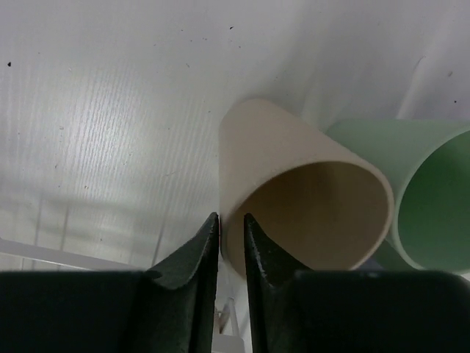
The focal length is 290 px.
The distance from the fingertips to the pale green tumbler at column 433, row 198 is 0.15 metres.
